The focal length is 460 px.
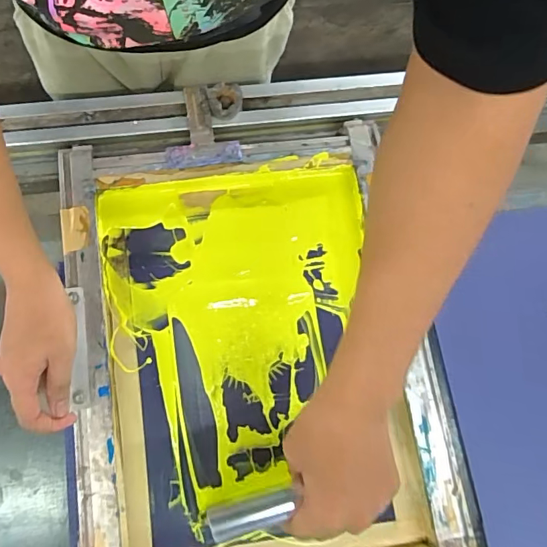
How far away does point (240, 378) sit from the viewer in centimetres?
51.7

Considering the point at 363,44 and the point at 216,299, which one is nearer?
the point at 216,299

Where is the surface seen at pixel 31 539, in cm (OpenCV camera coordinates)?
(-24.2, 26.0, 46.3)

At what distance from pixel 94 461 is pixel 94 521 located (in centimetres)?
5.1

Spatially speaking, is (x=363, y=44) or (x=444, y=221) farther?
(x=363, y=44)

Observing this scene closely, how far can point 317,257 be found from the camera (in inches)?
21.73

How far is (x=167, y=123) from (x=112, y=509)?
15.89 inches

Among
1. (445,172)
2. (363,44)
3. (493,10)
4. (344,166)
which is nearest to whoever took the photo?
(493,10)

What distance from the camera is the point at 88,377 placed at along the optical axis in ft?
1.500

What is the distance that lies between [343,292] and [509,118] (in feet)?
0.986

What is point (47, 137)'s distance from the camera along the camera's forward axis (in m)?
0.464

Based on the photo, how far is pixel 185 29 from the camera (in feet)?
1.208

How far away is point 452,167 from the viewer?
0.949 ft

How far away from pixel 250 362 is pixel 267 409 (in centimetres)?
5.1

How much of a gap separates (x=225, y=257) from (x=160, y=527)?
28.0cm

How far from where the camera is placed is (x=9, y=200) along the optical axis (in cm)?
34.1

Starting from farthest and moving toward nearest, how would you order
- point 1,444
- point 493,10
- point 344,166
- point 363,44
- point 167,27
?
point 363,44, point 344,166, point 1,444, point 167,27, point 493,10

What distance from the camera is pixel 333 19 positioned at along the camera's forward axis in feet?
5.085

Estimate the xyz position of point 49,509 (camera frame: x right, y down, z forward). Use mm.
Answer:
(-227, 233, 467)

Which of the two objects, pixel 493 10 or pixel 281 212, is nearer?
pixel 493 10

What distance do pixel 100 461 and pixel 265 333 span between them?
0.690 ft

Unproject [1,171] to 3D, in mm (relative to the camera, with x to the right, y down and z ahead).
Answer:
(-219, -82, 333)

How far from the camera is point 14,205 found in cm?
34.6
